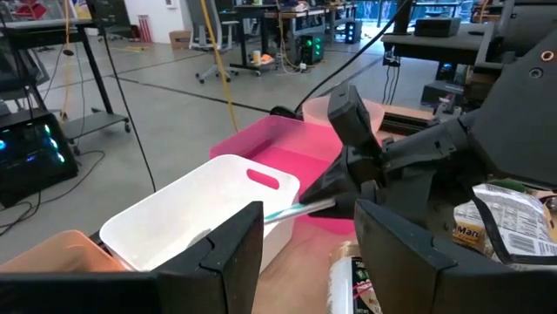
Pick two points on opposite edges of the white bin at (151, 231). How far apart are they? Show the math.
Actual size ≈ 20.5 cm
Opposite edges: (108, 248), (278, 170)
Size in pixels = sqrt((278 - 108)^2 + (248 - 170)^2) = 187 px
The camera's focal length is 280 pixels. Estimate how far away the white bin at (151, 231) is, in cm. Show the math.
Depth = focal length * actual size / size in pixels = 280 * 20.5 / 187 = 30.7 cm
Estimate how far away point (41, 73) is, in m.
2.546
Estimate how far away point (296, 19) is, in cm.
444.5
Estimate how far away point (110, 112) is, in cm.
272.5
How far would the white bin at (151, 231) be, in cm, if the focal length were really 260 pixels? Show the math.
Depth = focal length * actual size / size in pixels = 260 * 20.5 / 187 = 28.5 cm
